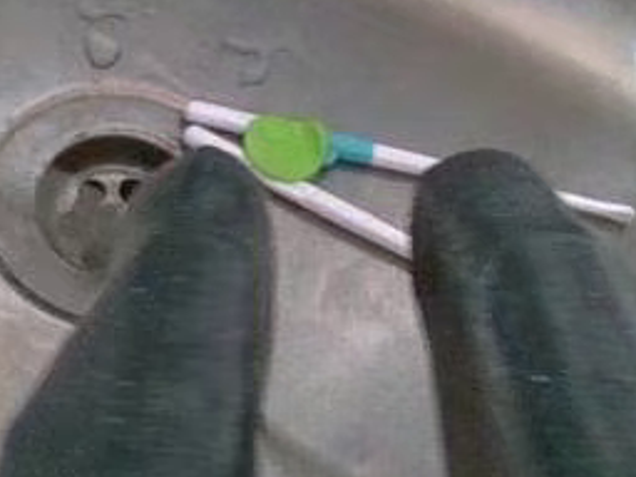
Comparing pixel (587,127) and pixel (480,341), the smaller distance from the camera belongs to pixel (480,341).
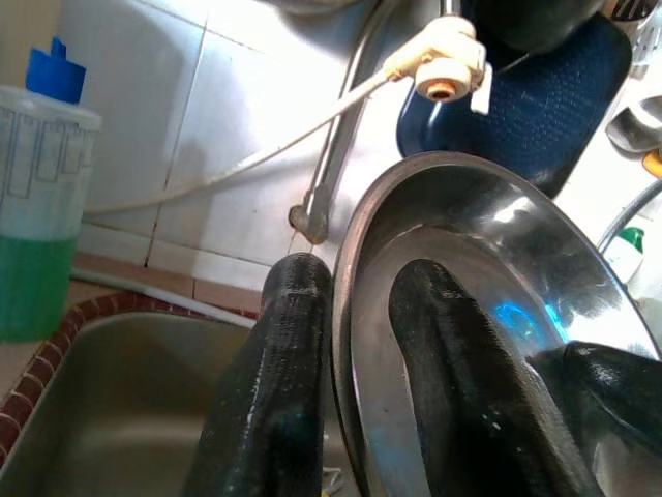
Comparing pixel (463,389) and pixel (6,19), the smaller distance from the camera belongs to pixel (463,389).
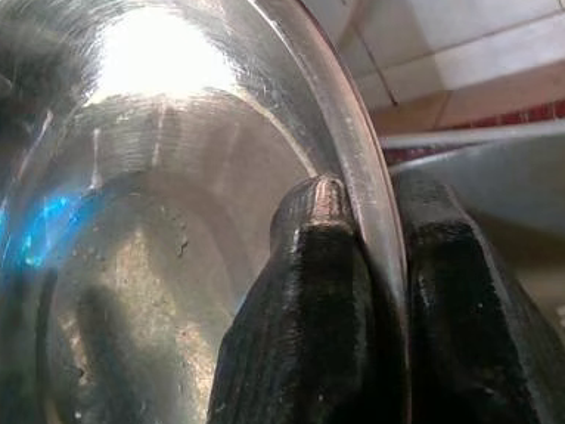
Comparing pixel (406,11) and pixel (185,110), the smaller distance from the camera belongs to pixel (185,110).
